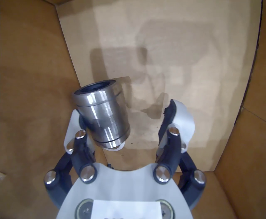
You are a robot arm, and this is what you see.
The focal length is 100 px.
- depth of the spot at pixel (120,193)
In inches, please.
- 2.1 in
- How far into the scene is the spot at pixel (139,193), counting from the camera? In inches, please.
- 2.1 in
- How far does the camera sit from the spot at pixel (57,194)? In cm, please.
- 5.9 cm
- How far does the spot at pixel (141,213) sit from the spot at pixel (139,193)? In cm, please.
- 0.9 cm
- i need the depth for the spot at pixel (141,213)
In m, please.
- 0.045 m
